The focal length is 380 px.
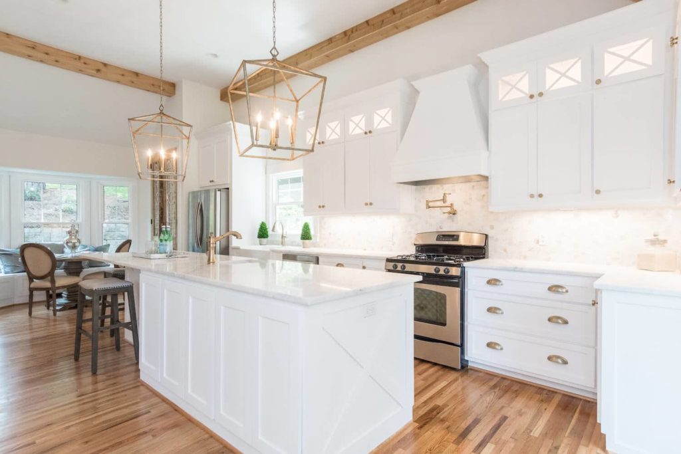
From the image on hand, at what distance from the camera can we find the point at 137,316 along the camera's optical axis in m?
3.77

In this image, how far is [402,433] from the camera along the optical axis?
2.15 m

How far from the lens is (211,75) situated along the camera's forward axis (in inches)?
218

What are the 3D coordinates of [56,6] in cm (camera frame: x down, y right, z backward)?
(-222, -286, -379)

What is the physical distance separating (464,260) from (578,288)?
92 cm

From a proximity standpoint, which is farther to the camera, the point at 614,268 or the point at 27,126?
the point at 27,126

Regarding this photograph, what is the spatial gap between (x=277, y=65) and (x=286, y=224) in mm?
3652

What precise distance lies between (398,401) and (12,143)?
6453 millimetres

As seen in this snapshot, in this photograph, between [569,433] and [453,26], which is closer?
[569,433]

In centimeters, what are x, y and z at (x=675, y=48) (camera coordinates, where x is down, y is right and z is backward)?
(-109, 204, -230)

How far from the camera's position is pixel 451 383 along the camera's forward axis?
2854mm

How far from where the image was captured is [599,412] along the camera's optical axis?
2004 millimetres

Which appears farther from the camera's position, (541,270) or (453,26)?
(453,26)

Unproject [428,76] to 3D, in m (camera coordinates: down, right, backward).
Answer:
(-1.47, 0.86, -3.69)

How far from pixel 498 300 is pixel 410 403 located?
1.15 m

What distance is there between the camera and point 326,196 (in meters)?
4.39

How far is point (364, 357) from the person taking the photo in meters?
1.93

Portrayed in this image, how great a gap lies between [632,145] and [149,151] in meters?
3.51

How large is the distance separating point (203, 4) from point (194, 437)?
383 centimetres

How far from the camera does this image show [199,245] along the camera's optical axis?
537cm

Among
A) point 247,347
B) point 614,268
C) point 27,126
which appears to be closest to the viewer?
point 247,347

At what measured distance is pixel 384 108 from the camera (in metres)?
3.83

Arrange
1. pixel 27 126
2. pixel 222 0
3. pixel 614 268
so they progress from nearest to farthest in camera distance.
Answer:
1. pixel 614 268
2. pixel 222 0
3. pixel 27 126
